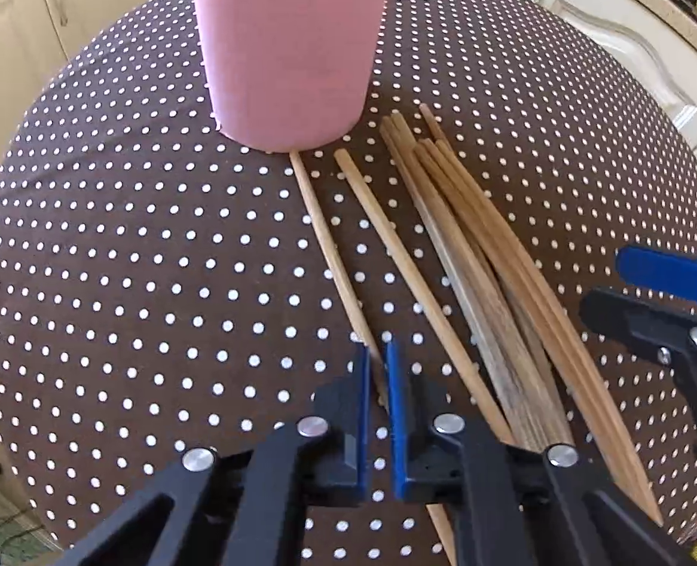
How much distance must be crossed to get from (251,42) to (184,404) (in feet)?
0.419

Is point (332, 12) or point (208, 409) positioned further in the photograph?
point (208, 409)

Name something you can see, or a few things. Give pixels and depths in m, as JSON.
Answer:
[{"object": "dotted brown table", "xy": [131, 250], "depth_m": 0.134}, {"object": "pink cup", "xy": [299, 28], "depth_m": 0.099}]

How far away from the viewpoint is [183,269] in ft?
0.440

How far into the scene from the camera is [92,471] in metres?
0.101

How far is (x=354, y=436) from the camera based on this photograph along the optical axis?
0.080 metres

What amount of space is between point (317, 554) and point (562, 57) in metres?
0.368

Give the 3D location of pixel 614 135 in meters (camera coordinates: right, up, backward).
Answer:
(0.192, 0.105, -0.200)

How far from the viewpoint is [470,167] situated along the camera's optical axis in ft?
0.549

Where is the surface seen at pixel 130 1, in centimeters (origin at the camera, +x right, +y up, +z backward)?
(-52.8, 63.5, -55.0)

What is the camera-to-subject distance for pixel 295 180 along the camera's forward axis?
0.153 metres

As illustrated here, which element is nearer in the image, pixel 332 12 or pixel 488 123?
pixel 332 12

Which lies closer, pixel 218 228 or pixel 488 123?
pixel 218 228

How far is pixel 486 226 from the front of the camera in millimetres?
147

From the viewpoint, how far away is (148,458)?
0.354 ft

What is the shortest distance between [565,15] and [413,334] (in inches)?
22.33

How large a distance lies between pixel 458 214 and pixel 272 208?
0.077 metres

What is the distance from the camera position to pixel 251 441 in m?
0.116
